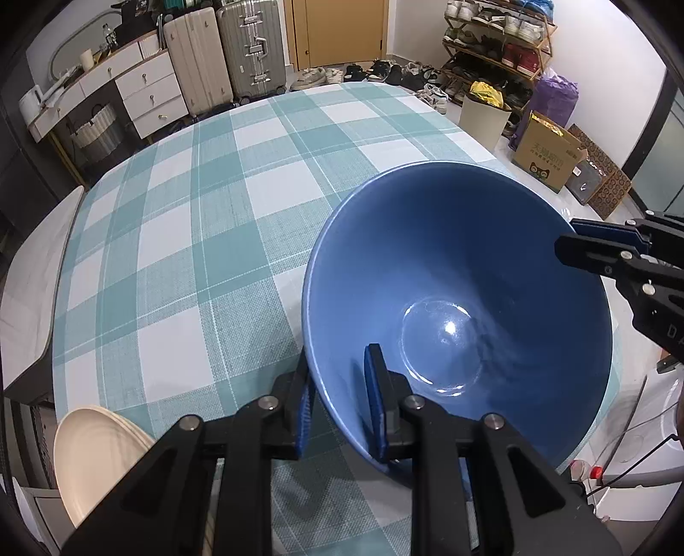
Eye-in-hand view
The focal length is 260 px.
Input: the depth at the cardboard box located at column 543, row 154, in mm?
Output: ~858mm.
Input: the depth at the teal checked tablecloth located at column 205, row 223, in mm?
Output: ~251mm.
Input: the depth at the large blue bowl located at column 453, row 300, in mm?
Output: ~169mm.
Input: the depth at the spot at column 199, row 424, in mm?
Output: ~60mm.
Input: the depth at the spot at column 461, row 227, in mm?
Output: ~155mm.
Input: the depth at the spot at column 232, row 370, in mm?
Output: ~182mm.
